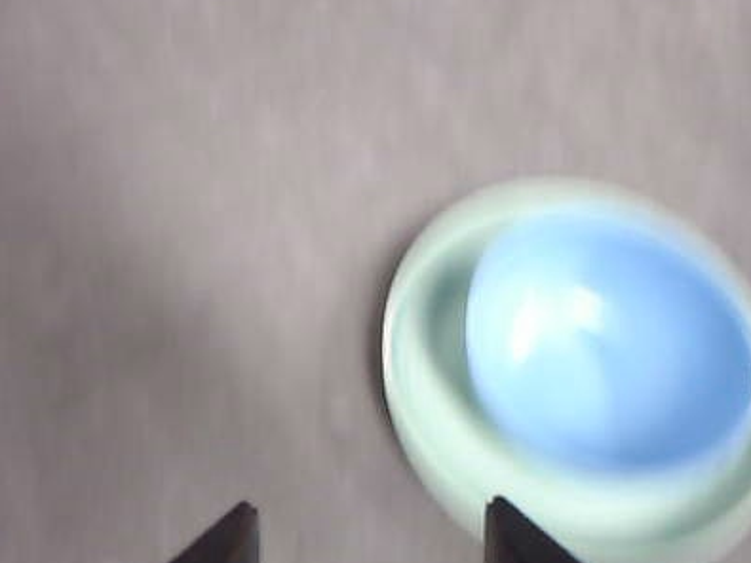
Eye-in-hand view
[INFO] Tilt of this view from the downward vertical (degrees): 29 deg
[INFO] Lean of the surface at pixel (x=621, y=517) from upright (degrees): 84 deg
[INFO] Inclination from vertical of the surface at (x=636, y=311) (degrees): 41 deg
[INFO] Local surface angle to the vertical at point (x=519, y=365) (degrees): 86 deg
